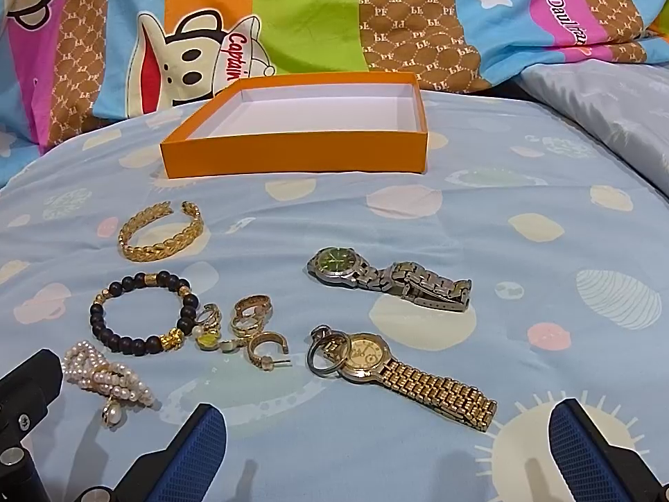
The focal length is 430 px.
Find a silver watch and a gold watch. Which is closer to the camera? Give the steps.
Silver watch: at (334, 266), depth: about 21.3 cm
Gold watch: at (360, 357), depth: about 17.1 cm
Depths: 17.1 < 21.3
Closer: gold watch
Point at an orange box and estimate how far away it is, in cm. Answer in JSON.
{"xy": [245, 116], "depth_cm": 41.3}
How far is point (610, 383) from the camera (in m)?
0.163
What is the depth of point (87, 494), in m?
0.064
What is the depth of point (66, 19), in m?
0.447
